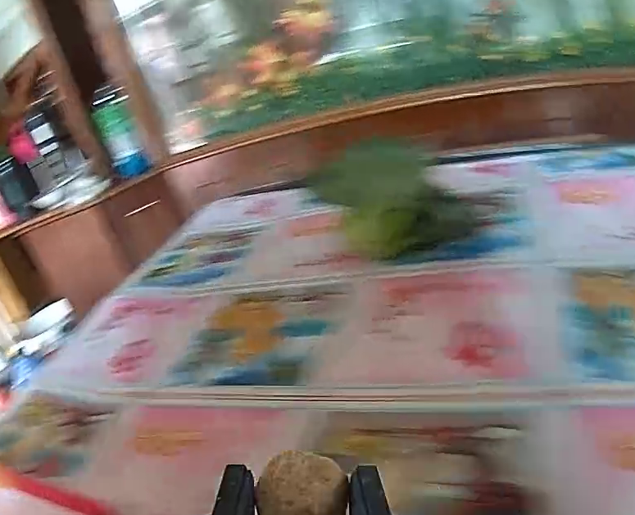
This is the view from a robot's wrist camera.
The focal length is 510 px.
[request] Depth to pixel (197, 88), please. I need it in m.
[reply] 1.388
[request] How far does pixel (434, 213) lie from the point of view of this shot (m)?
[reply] 0.407
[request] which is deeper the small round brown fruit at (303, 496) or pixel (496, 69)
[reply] pixel (496, 69)
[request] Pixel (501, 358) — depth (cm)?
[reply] 28.6
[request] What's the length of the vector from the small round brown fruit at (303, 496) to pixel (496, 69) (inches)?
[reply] 48.6
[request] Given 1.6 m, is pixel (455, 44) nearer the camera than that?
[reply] Yep.
